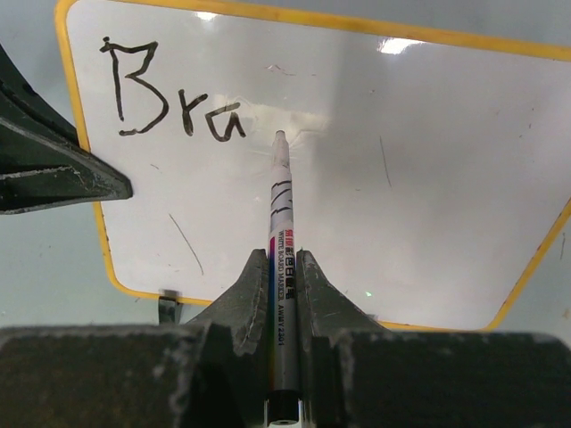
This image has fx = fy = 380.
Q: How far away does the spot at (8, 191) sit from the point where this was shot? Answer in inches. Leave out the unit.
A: 9.0
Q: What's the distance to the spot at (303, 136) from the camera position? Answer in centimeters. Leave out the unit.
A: 20.8
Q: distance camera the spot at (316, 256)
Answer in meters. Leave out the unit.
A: 0.255
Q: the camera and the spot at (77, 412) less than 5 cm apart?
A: yes
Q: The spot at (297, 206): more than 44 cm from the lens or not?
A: no
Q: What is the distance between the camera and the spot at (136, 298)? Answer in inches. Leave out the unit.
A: 12.4
